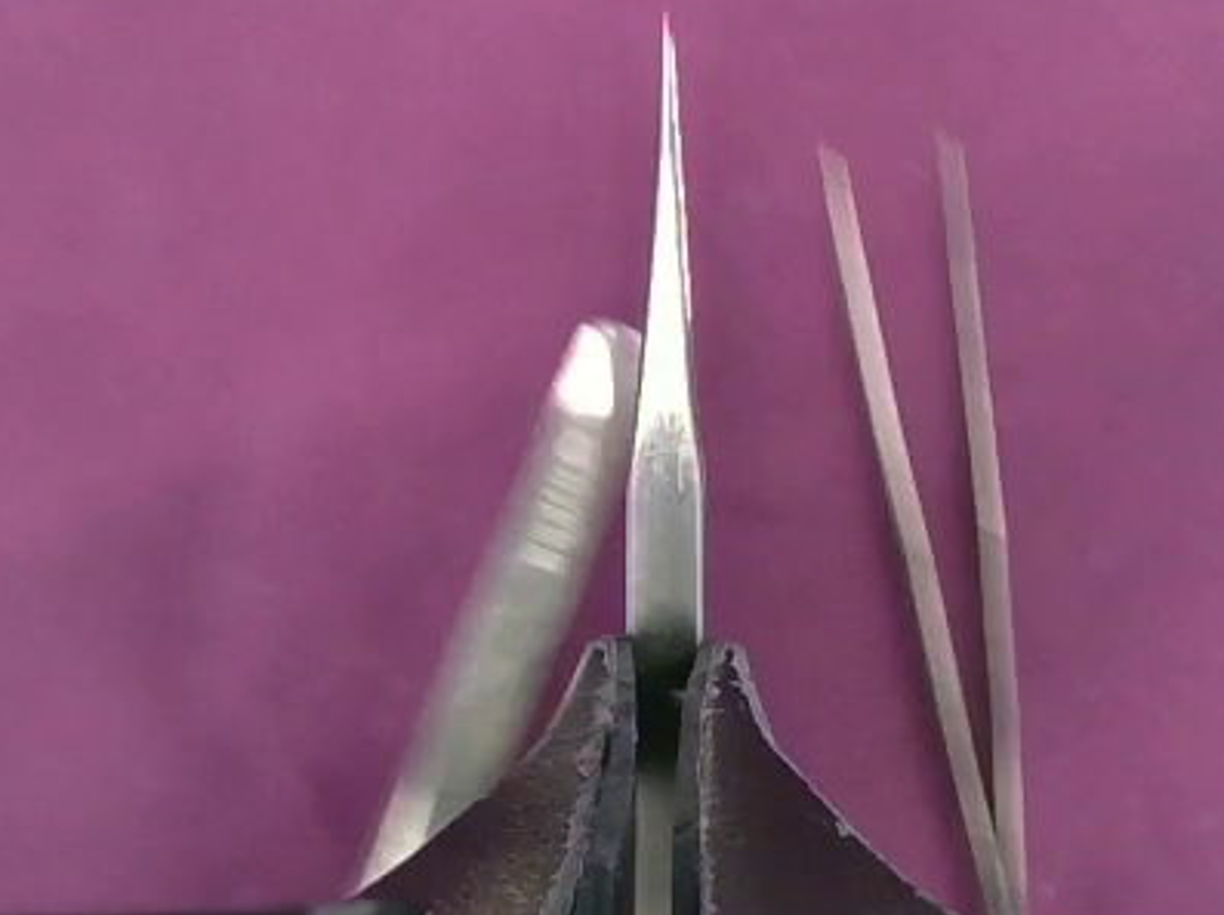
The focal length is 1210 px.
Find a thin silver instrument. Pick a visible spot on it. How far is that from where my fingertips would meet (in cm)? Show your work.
Where the fingertips would meet: at (678, 665), depth ≈ 14.8 cm
Thin silver instrument: at (494, 673), depth ≈ 15.5 cm
Forward = object depth - fingertip depth = 15.5 - 14.8 = 0.7 cm
Right of the fingertips ≈ -2.4 cm
Down from the fingertips ≈ 0.2 cm
Straight-line distance = sqrt(forward^2 + right^2 + down^2) = sqrt(0.7^2 + (-2.4)^2 + 0.2^2) = 2.5 cm
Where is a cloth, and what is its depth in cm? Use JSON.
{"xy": [201, 63], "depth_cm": 14.2}
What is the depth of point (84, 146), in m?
0.14
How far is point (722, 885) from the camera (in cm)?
7.8
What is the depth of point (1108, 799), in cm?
18.1
